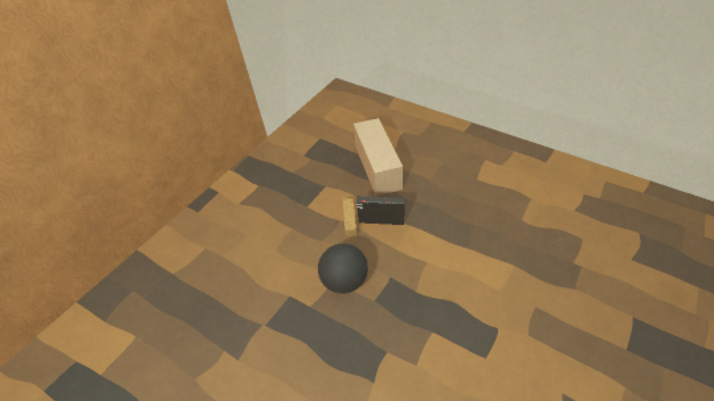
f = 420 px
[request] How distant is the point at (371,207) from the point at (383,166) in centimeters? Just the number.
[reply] 7.5
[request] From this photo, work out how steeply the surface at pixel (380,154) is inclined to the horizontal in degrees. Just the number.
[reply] 0
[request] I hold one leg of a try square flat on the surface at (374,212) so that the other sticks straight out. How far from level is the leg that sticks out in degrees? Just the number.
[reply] 0
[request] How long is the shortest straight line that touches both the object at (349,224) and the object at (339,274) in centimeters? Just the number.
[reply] 4.4
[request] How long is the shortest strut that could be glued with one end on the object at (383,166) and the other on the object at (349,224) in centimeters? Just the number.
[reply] 4.0
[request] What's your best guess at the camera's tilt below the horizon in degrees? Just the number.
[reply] 48
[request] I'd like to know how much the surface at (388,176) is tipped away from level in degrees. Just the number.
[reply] 89
